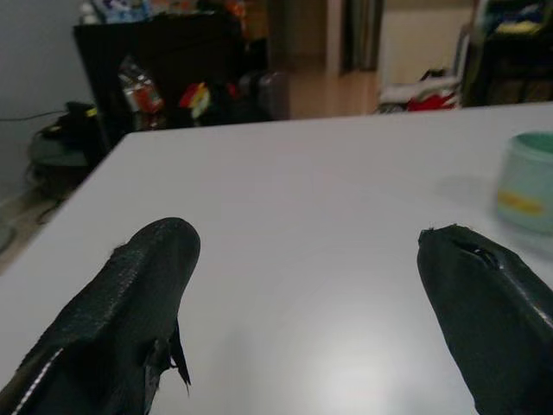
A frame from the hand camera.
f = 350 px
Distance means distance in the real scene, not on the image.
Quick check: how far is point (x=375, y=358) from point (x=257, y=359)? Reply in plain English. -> Straight-line distance, point (x=375, y=358) to point (x=257, y=359): 7.8 cm.
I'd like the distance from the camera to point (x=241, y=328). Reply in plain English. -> Point (x=241, y=328) is at a depth of 26.0 cm.
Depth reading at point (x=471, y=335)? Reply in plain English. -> In camera coordinates, point (x=471, y=335) has a depth of 7.9 cm.
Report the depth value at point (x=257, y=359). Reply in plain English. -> The range from the camera to point (x=257, y=359) is 23.7 cm.
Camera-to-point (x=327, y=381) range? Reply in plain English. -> The estimated depth of point (x=327, y=381) from the camera is 22.0 cm.
